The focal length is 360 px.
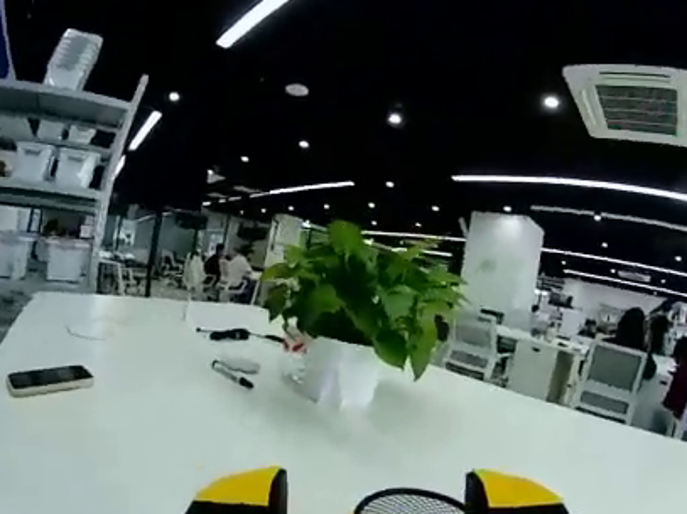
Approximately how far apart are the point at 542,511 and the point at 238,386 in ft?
2.09

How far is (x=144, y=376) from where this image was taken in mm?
559

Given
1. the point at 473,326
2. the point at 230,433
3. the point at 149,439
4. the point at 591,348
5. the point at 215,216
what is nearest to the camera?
the point at 149,439

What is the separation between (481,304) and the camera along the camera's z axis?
4539 mm

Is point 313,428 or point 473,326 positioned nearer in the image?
point 313,428

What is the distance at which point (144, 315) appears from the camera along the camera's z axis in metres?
1.07

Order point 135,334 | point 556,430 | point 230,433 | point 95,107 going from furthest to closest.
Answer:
1. point 95,107
2. point 135,334
3. point 556,430
4. point 230,433

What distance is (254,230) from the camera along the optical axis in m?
5.34

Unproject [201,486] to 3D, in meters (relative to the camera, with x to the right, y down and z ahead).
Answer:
(-0.155, 0.233, 0.294)

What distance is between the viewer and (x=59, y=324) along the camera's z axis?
2.386ft

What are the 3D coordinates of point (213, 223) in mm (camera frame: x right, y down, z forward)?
(-2040, -579, 5345)

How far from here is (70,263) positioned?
1713 millimetres

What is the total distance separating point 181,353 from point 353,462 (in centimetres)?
53.1

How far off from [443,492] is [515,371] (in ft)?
9.43

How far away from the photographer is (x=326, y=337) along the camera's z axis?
1.964 feet

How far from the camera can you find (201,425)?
43.4cm

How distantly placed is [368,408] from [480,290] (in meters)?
4.34

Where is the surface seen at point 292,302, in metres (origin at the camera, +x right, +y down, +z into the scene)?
(-0.094, 0.083, 0.649)

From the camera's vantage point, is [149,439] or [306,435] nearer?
[149,439]

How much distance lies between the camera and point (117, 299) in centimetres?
127.7

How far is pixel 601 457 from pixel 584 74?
7.168 feet

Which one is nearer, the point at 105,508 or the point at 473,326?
the point at 105,508

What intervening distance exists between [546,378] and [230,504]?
3.23m
